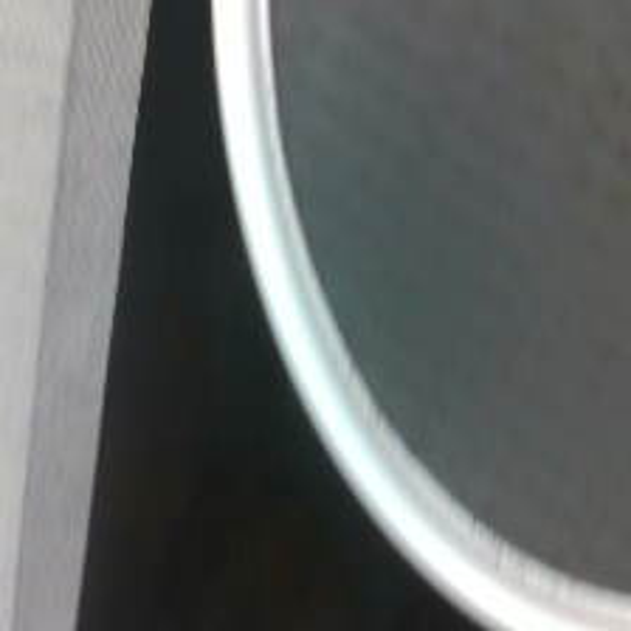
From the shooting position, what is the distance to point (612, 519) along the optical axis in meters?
0.24

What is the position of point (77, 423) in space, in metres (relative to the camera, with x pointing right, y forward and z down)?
(-0.150, 0.421, 0.043)

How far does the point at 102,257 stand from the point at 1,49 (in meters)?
0.09

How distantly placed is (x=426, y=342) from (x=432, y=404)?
0.57 inches

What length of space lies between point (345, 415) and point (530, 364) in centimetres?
6.3

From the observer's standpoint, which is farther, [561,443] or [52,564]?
[52,564]

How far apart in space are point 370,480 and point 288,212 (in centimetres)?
6.5

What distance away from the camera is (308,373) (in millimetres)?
223

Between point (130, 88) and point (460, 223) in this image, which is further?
point (130, 88)

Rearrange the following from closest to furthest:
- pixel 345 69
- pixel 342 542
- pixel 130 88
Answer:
pixel 345 69 < pixel 130 88 < pixel 342 542

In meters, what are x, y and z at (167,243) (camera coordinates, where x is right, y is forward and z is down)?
(-0.092, 0.403, -0.028)

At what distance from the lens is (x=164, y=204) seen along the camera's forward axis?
1.313 ft

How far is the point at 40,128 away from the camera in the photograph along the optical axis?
1.309ft

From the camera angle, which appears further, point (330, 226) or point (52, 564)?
point (52, 564)

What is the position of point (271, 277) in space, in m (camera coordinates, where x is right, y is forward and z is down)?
(-0.017, 0.218, -0.008)

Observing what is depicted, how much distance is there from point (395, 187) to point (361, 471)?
0.06 metres

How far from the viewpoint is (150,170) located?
398 millimetres

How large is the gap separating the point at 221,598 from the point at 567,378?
0.27m

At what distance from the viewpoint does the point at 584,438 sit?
233 mm

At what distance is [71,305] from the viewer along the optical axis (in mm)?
412

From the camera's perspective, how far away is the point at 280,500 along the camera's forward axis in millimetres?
420

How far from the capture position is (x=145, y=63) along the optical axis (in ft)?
1.28

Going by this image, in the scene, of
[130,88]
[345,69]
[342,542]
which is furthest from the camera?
[342,542]
